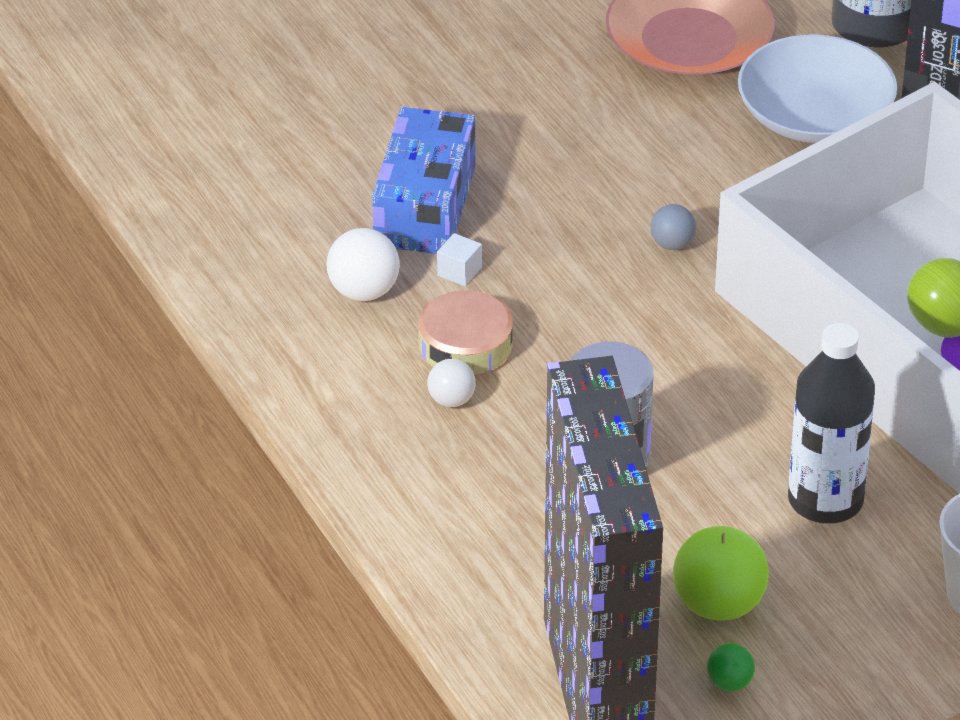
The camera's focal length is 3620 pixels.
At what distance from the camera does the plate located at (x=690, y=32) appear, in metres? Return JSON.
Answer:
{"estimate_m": 3.61}
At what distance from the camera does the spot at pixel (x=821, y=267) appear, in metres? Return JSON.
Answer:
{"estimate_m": 3.18}
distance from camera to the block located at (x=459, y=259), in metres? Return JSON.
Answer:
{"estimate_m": 3.32}
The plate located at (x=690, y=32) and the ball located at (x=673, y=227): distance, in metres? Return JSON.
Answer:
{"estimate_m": 0.33}
